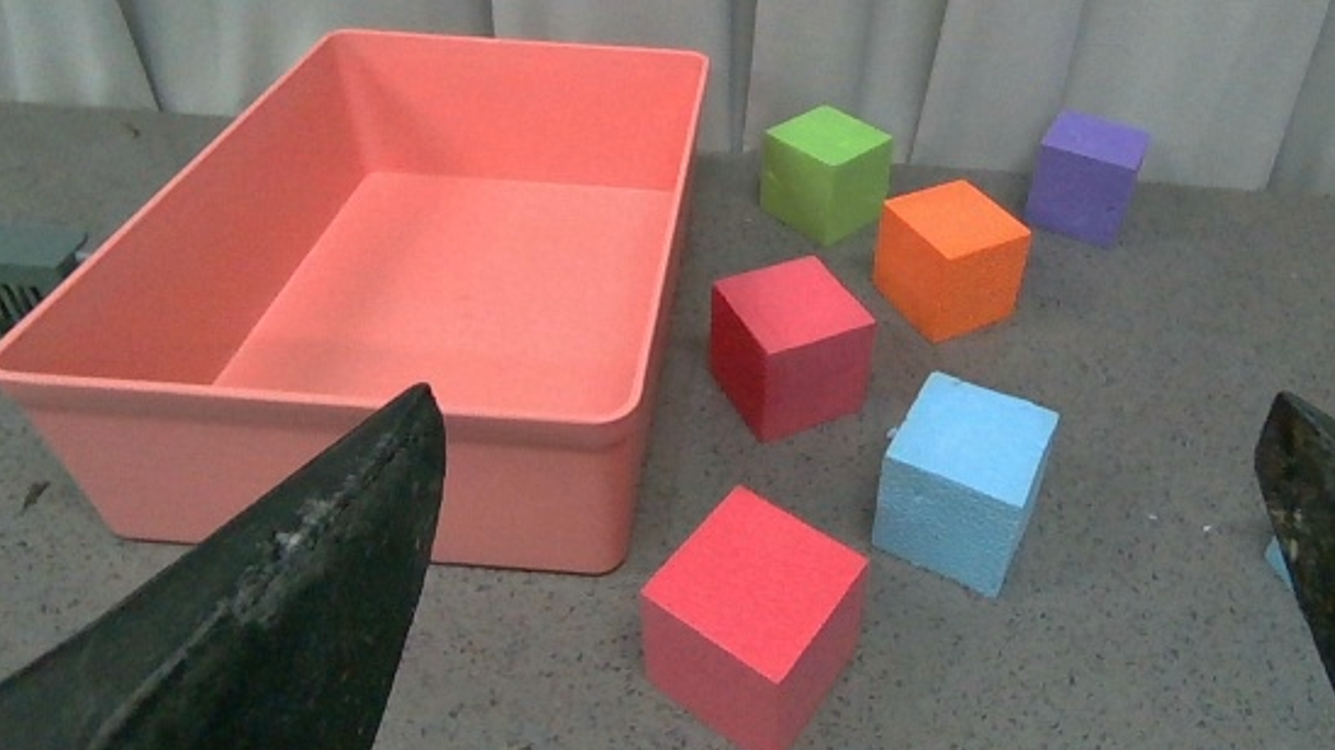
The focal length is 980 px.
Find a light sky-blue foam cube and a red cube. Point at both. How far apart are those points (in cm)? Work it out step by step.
Light sky-blue foam cube: pixel (963, 468), depth ~ 39.1 cm
Red cube: pixel (751, 609), depth ~ 33.2 cm
Difference in the image plane ~ 9.2 cm
Depth difference = 39.1 - 33.2 = 5.9 cm
Total distance = sqrt(difference in the image plane**2 + depth difference**2) = sqrt(9.2**2 + 5.9**2) = 10.9 cm
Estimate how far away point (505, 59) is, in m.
0.613
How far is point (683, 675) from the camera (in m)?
0.347
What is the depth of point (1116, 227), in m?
0.632
